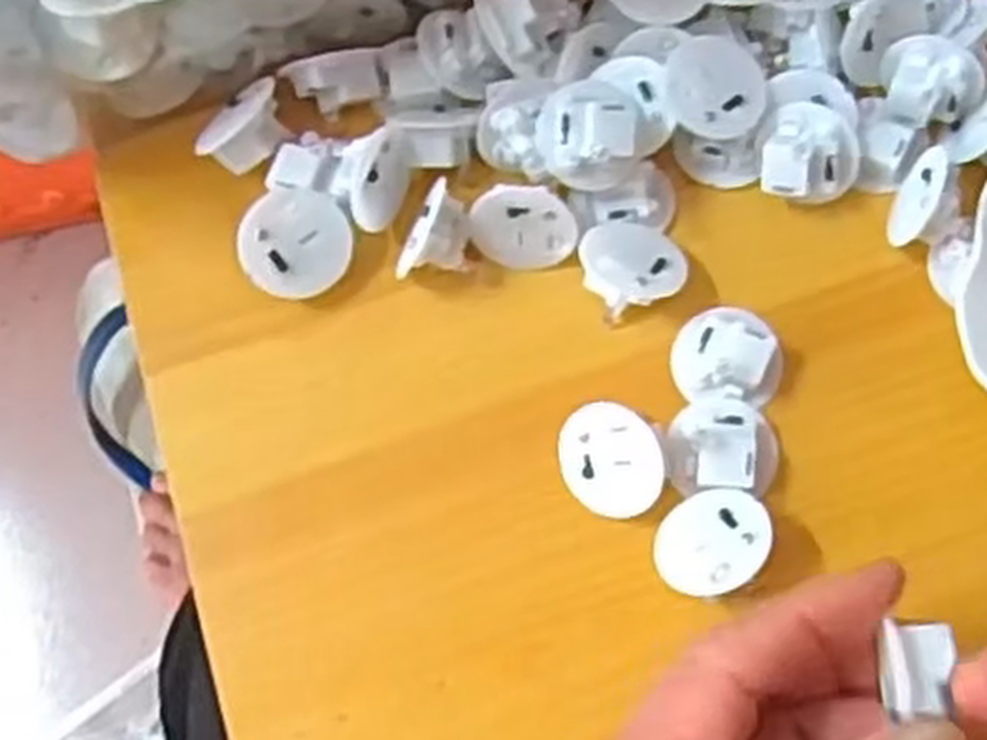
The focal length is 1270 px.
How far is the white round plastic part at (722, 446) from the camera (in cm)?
36.8
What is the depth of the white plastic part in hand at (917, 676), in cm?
28.0
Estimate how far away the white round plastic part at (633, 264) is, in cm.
38.6
